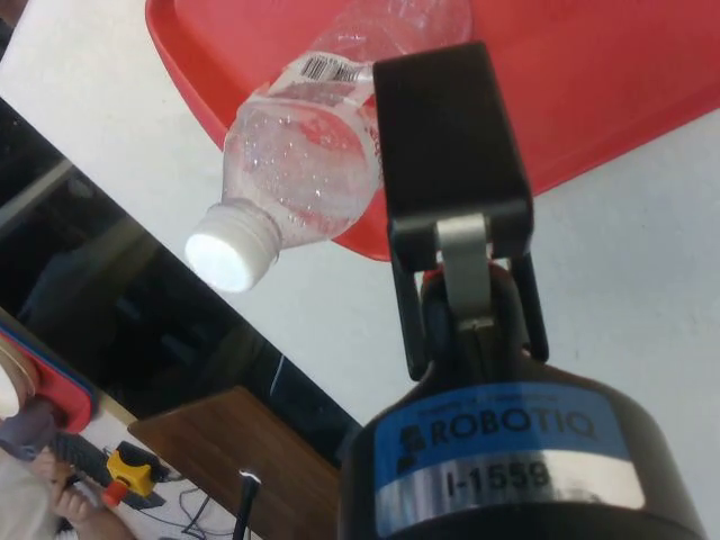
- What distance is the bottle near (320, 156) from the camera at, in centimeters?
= 27.6
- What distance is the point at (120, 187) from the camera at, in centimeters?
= 64.4
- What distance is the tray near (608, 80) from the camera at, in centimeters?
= 38.2
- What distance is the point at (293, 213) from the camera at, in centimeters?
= 27.5
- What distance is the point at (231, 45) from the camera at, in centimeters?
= 47.4
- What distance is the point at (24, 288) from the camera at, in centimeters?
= 205.9
